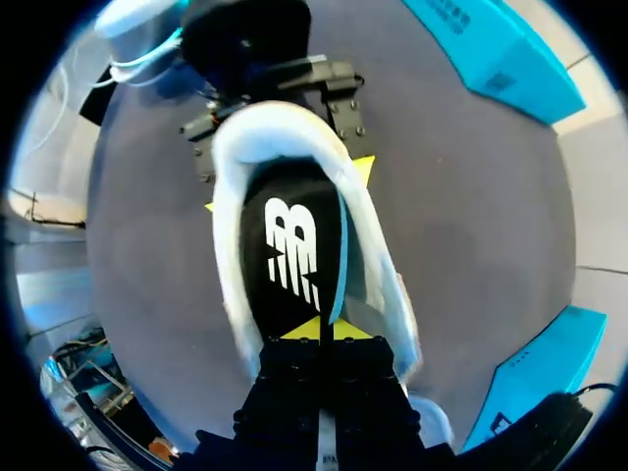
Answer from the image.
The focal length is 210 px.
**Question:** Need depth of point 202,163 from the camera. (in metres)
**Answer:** ~0.12 metres

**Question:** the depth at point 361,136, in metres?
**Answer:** ~0.13 metres

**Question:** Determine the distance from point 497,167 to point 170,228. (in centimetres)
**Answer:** ~39 centimetres

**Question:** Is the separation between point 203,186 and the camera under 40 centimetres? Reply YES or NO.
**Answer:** YES

